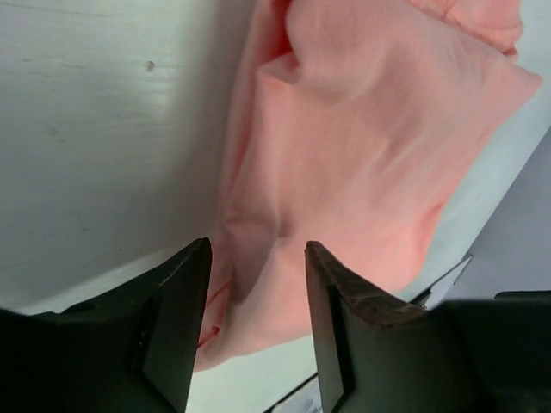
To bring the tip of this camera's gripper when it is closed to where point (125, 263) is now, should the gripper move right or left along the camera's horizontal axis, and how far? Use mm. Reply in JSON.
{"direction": "left", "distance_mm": 55}

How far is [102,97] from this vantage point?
10.1 cm

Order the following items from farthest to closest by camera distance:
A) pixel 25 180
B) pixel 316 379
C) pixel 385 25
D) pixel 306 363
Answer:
pixel 316 379 → pixel 306 363 → pixel 385 25 → pixel 25 180

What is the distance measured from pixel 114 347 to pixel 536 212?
2.604 ft

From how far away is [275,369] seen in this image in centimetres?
33.8

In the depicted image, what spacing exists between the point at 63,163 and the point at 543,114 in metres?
0.593

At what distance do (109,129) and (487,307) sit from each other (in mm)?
109

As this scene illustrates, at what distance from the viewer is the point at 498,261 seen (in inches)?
28.35

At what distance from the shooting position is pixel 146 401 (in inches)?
3.17

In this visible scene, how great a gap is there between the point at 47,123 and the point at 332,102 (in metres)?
0.099

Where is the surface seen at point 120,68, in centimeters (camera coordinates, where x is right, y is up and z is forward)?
(-4.4, 4.2, 9.9)

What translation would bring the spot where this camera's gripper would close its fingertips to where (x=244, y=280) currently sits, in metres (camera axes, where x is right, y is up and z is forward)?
(-0.006, -0.016, 0.007)

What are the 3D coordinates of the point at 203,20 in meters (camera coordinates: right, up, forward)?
(-0.021, 0.060, 0.107)

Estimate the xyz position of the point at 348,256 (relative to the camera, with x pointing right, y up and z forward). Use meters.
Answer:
(0.052, -0.031, 0.220)

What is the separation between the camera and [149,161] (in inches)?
4.82

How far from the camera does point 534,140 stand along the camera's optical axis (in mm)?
528

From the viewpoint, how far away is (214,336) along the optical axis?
0.172 m

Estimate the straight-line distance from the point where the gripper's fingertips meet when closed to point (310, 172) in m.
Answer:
0.042

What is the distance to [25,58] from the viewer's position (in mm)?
84

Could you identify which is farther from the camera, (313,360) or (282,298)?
(313,360)

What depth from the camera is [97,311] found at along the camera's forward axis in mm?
71

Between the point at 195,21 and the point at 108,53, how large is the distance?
0.029 meters

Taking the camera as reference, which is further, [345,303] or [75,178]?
[75,178]

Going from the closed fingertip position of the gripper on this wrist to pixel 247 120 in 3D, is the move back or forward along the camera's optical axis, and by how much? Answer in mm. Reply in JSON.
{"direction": "back", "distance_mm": 22}

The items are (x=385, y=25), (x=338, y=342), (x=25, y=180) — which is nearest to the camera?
(x=338, y=342)

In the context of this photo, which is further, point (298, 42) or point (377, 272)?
point (377, 272)

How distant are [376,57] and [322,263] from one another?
80 millimetres
